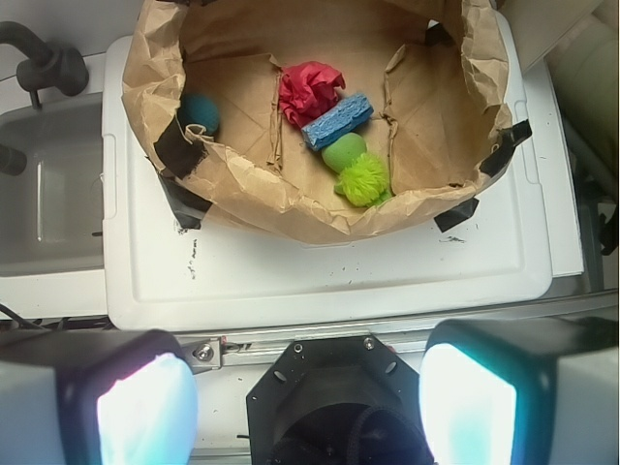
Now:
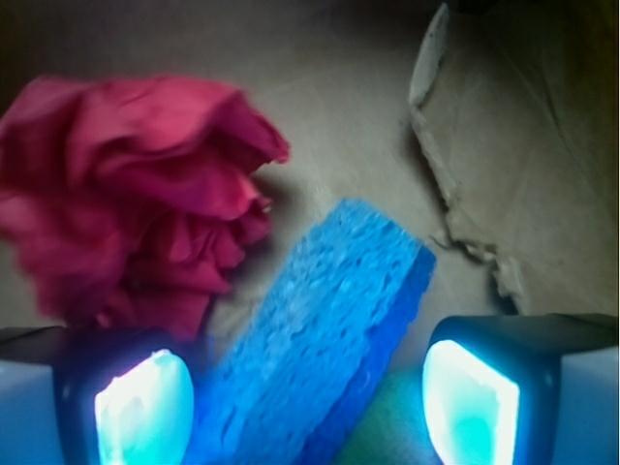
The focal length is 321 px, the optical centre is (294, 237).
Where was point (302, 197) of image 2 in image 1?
[347, 91]
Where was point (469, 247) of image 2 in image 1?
[388, 118]
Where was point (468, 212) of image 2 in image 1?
[392, 109]
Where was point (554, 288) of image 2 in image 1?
[410, 139]
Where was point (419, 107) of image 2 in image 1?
[388, 73]
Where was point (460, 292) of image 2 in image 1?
[381, 130]
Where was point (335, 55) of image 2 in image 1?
[374, 48]
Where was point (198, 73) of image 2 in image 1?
[328, 41]
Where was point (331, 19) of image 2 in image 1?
[378, 34]
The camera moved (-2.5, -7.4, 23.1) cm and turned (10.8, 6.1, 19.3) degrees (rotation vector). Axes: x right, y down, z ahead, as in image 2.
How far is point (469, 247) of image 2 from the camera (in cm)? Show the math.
Match in image 1: (388, 118)
Lens distortion: small
Without the rotation = (388, 118) rotated by (-10.8, -6.1, -19.3) degrees = (317, 167)
Disparity in x = 317 - 469 = -152 px
Pixels from centre = 317 - 294 = 23 px
Depth = (focal length × move right - pixels from centre × move ahead) / disparity = (321 × (-2.5) - 23 × 23.1) / (-152) = (-802.5 - 531.3) / (-152) = -1333.8 / (-152) = 8.8 cm
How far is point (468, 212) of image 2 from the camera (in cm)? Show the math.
Match in image 1: (392, 109)
Lens distortion: small
Without the rotation = (392, 109) rotated by (-10.8, -6.1, -19.3) degrees = (318, 158)
Disparity in x = 318 - 468 = -150 px
Pixels from centre = 318 - 294 = 24 px
Depth = (focal length × move right - pixels from centre × move ahead) / disparity = (321 × (-2.5) - 24 × 23.1) / (-150) = (-802.5 - 554.4) / (-150) = -1356.9 / (-150) = 9.0 cm
